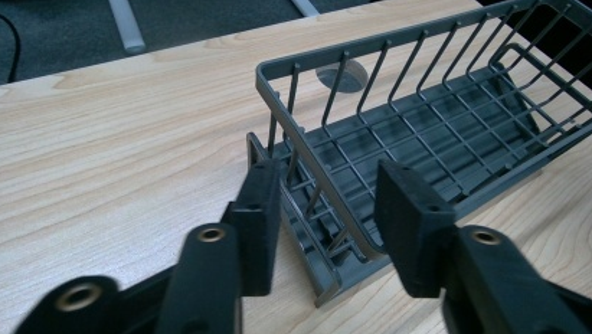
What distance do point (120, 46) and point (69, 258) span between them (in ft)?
3.882

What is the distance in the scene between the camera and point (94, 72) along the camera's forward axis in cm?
24.9

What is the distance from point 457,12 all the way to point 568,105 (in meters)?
0.163

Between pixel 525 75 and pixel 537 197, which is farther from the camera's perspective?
pixel 525 75

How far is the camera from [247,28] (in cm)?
128.6

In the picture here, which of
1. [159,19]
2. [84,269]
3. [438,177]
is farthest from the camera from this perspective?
[159,19]

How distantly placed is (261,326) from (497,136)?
0.709 ft

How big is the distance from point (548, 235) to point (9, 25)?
156.6cm

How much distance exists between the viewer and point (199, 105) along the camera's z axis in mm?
248

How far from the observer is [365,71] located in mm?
295

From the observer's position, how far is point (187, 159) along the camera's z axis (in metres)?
0.221

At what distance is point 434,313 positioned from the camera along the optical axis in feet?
0.620

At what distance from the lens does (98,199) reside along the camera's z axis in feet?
0.647

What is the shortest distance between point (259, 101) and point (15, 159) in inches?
6.69

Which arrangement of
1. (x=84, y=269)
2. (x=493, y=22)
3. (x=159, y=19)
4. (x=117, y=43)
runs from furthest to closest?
(x=159, y=19) → (x=117, y=43) → (x=493, y=22) → (x=84, y=269)

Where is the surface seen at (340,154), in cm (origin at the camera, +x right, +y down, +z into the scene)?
(2.8, -0.8, 19.9)

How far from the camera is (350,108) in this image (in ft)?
0.879

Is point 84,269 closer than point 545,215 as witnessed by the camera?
Yes

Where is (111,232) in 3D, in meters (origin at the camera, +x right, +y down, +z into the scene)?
(-0.111, 0.039, 0.188)

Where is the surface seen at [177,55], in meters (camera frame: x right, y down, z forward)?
(-0.103, -0.097, 0.272)

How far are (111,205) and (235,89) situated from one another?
0.128 metres

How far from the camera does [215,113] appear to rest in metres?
0.246
